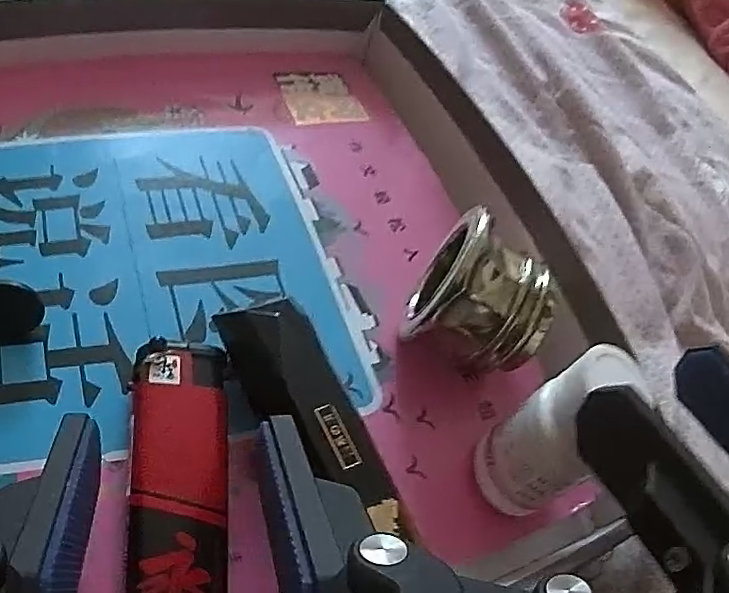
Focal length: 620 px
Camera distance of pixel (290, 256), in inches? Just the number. 7.5
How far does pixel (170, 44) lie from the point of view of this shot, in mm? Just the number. 226
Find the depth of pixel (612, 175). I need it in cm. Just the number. 29.2
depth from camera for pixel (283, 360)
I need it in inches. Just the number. 5.6
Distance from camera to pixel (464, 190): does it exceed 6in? yep
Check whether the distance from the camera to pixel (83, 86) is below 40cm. yep
